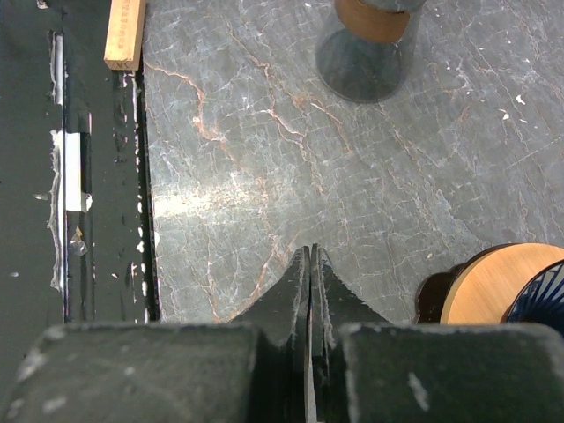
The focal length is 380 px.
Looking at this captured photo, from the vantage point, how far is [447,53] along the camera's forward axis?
0.360m

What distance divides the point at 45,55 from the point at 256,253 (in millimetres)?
259

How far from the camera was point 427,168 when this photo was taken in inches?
13.07

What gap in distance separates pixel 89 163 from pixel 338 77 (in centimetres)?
22.4

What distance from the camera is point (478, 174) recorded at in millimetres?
330

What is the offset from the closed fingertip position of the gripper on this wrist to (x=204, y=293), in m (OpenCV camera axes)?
(-0.072, 0.048, 0.160)

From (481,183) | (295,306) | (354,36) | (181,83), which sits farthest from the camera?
(181,83)

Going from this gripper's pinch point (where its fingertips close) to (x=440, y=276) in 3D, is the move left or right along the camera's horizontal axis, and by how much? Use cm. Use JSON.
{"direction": "right", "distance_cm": 12.1}

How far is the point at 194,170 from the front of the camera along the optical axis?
333 millimetres

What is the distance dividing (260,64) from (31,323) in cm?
28.3

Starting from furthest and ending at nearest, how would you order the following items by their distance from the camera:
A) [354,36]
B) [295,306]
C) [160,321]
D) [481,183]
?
1. [481,183]
2. [160,321]
3. [354,36]
4. [295,306]

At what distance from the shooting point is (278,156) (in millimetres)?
336

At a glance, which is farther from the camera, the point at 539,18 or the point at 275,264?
the point at 539,18

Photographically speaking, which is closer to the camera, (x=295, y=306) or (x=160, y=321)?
(x=295, y=306)

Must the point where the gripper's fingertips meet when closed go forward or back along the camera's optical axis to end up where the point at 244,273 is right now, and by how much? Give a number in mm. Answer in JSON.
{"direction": "forward", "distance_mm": 163}

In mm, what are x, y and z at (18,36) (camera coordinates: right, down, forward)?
(-233, -156, 360)

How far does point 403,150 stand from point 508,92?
126mm

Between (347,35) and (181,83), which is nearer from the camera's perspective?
(347,35)

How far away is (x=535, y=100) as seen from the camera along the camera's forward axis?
1.142ft

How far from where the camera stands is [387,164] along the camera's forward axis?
333 mm

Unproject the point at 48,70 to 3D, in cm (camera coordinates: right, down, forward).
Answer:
(-20.4, -12.4, 35.2)

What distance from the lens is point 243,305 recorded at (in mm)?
306

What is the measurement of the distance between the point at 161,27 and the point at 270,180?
0.182 meters

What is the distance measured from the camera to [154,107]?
347 millimetres

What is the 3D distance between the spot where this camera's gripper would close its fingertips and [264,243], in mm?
171

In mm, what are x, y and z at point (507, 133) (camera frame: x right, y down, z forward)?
(212, -74, 340)

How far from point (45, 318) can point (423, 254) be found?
11.87 inches
